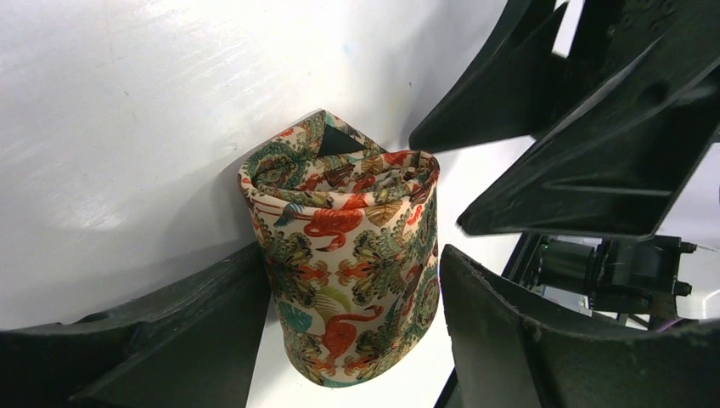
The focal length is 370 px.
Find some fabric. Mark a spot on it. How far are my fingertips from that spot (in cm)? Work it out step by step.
Where the fingertips would meet: at (353, 249), depth ≈ 14.9 cm
Fabric: at (343, 207), depth ≈ 10.3 cm
Ahead = object depth - fingertip depth = 10.3 - 14.9 = -4.6 cm
Right of the fingertips ≈ -0.1 cm
Down from the fingertips ≈ -1.7 cm
Straight-line distance = √(ahead² + right² + down²) = √((-4.6)² + (-0.1)² + (-1.7)²) = 4.9 cm
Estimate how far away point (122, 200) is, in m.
0.11
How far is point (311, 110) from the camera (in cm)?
15.9
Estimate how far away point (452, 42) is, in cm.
24.2
